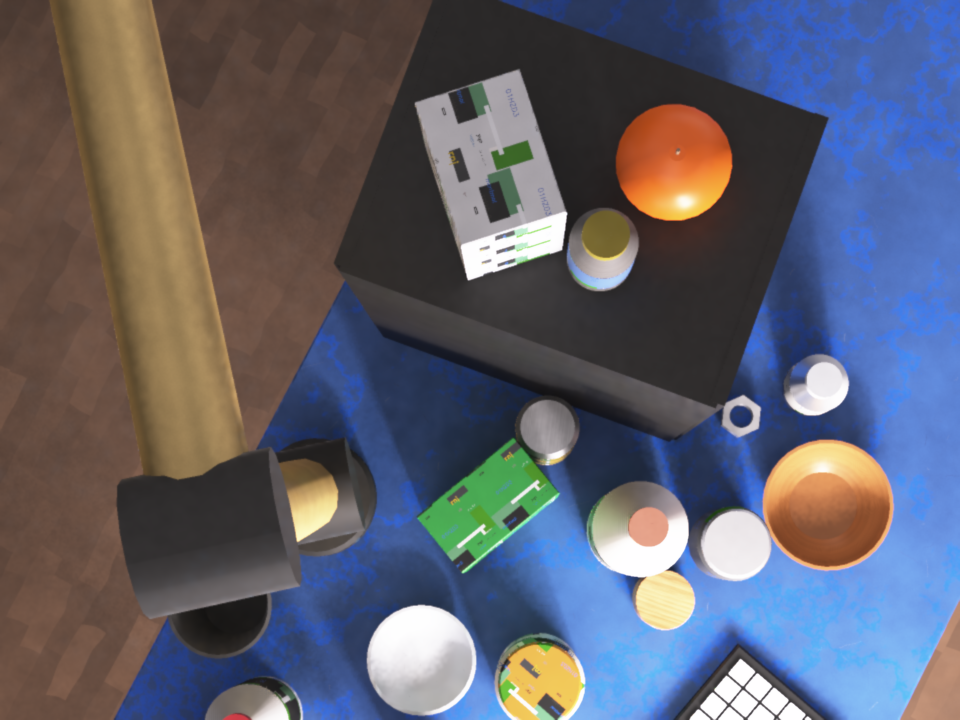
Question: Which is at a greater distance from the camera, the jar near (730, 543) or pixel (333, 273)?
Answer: Ranking the jar near (730, 543) and pixel (333, 273) by depth, the farther comes out as pixel (333, 273).

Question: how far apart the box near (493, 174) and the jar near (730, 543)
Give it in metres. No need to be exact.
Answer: Measured in 3D, the distance from the box near (493, 174) to the jar near (730, 543) is 0.6 m.

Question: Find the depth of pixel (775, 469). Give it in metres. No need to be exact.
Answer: From the viewpoint of this photo, pixel (775, 469) is 1.9 m away.

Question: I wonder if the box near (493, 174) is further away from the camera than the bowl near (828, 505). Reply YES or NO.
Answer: NO

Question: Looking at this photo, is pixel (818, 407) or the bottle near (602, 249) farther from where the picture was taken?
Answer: For pixel (818, 407) versus the bottle near (602, 249), the deeper object is pixel (818, 407).

